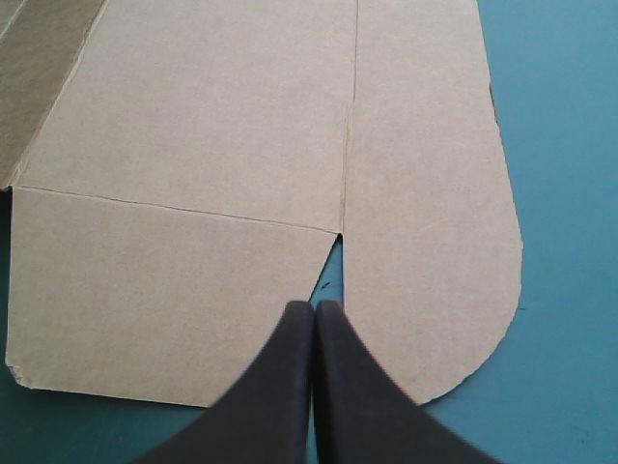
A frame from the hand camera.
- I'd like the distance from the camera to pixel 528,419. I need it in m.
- It's 0.215 meters away.
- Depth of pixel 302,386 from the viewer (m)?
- 0.082 meters from the camera.
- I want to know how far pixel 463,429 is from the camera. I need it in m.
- The depth is 0.211 meters.
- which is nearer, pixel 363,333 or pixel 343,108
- Pixel 363,333 is closest.
